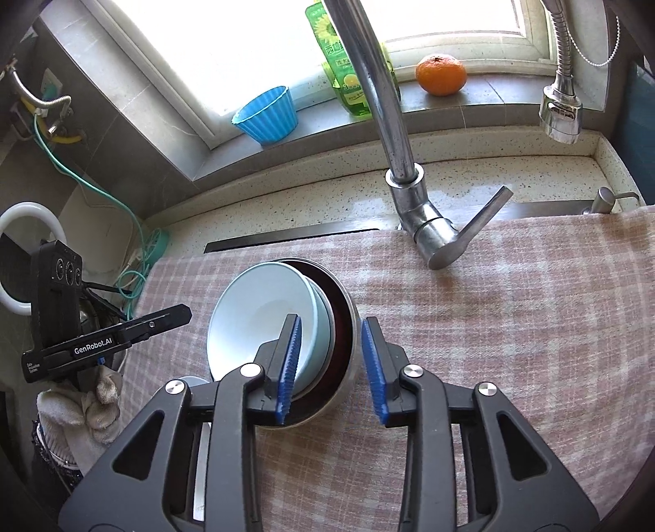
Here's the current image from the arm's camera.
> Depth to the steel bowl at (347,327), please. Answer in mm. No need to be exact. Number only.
170
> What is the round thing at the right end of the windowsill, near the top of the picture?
An orange fruit
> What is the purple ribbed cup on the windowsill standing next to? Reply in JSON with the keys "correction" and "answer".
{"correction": "The ribbed cup on the windowsill is blue, not purple.", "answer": "It is next to a green bottle."}
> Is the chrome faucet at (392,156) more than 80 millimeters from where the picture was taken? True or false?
true
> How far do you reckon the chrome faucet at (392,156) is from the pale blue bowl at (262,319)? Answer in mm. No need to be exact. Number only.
169
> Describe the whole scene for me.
A robot gripper with dark jaws and blue-edged tips reaches over a checked cloth on which a stack of bowls is sitting. Behind it are a metal faucet and a window with a few items on its tiled sill. On the left, a black device labelled GenRobot.AI stands among cables and another robot-like attachment.
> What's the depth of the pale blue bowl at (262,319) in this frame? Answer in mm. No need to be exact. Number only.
194
